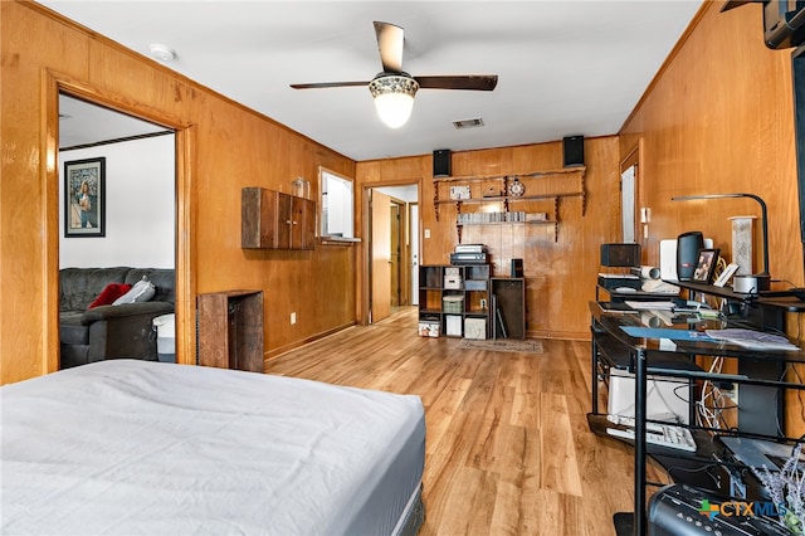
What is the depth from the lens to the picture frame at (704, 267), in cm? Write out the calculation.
Opposite edges: (712, 248), (700, 282)
Actual size across the view ≈ 17.2 cm
Size in pixels = √((712 - 700)² + (282 - 248)²) = 36 px
Focal length ≈ 380 px
Depth = focal length × actual size / size in pixels = 380 × 17.2 / 36 = 181.6 cm
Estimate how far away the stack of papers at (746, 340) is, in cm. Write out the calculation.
Opposite edges: (705, 330), (799, 349)
Actual size across the view ≈ 31.3 cm
Size in pixels = √((799 - 705)² + (349 - 330)²) = 96 px
Depth = focal length × actual size / size in pixels = 380 × 31.3 / 96 = 123.9 cm
